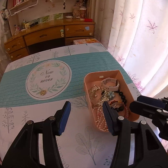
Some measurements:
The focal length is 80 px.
What's the camera's distance to the pink open box seen at (102, 74)? I need it in meters. Return JSON. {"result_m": 0.250}
The blue flower brooch seen at (111, 94) — depth? I need it in meters. Return JSON. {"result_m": 0.208}
Give the depth of the wooden desk seen at (50, 33) relative to the camera. I need it in meters. Return JSON. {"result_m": 0.669}
What's the spatial distance between the wooden desk seen at (50, 33) and the small gold pendant seen at (42, 92)? I need it in meters. Return JSON. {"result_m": 0.738}
How far does the small gold pendant seen at (42, 92) lie from the point of view of this shot? I need it in meters. Return JSON. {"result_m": 0.243}
